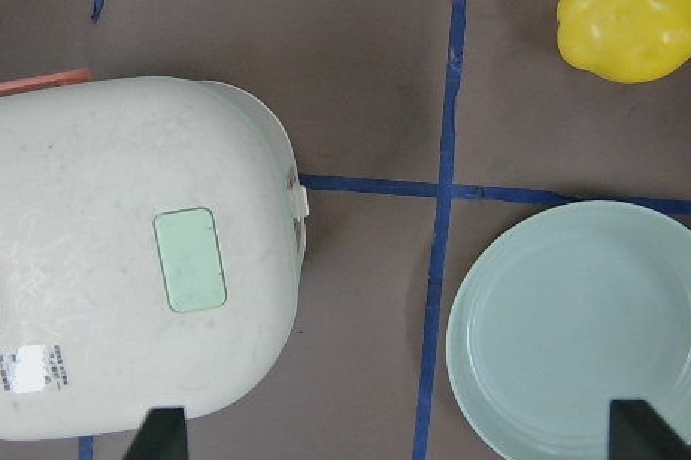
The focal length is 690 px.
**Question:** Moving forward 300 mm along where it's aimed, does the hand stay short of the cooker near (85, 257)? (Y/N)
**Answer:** N

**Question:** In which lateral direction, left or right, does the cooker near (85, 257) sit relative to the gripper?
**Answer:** left

